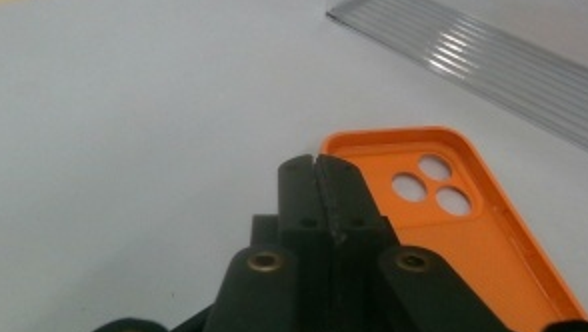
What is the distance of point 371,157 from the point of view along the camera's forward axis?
0.206m

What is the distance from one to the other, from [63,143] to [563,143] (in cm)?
25.7

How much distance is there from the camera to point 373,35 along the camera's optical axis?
29.3cm

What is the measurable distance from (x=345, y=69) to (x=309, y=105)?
45mm

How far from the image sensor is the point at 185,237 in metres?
0.164

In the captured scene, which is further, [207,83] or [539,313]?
[207,83]

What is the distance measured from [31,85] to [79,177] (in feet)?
0.225

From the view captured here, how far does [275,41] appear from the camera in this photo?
10.68 inches

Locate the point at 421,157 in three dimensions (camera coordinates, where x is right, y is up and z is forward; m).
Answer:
(0.061, 0.004, 0.214)

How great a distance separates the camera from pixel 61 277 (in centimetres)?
14.5

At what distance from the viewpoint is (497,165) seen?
22.3cm

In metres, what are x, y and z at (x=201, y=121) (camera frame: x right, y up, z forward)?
(-0.046, 0.022, 0.210)

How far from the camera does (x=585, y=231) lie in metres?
0.202

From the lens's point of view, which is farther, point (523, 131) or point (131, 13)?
point (131, 13)

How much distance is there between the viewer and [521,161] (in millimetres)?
229

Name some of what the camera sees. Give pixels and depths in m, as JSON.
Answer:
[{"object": "orange case", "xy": [457, 227], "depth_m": 0.188}]

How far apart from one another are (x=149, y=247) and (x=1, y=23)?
0.584 ft

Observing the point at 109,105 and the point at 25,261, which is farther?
the point at 109,105
